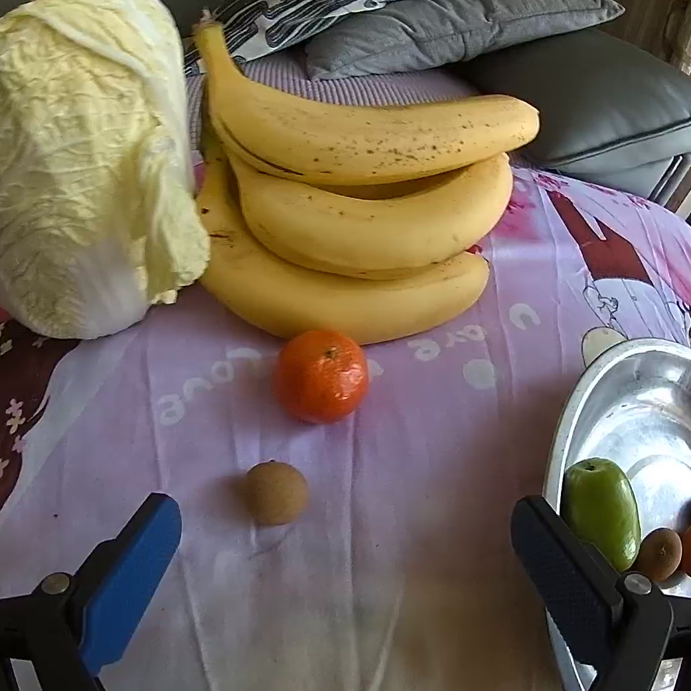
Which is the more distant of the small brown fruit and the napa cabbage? The small brown fruit
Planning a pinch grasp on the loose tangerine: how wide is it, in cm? ~4.1 centimeters
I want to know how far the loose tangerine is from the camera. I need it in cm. ~16.1 centimeters
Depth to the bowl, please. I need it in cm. ~19.6 centimeters
